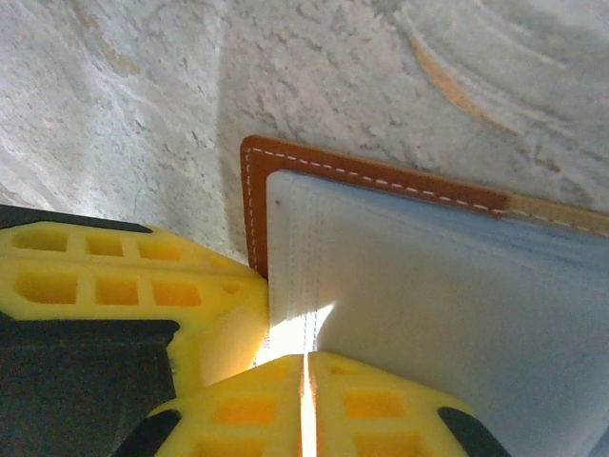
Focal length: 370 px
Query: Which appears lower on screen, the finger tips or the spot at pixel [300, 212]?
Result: the finger tips
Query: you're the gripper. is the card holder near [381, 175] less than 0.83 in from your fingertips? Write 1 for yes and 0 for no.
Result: 0
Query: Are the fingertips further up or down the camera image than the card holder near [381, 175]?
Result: down
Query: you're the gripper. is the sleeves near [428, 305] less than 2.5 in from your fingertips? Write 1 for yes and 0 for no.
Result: 1
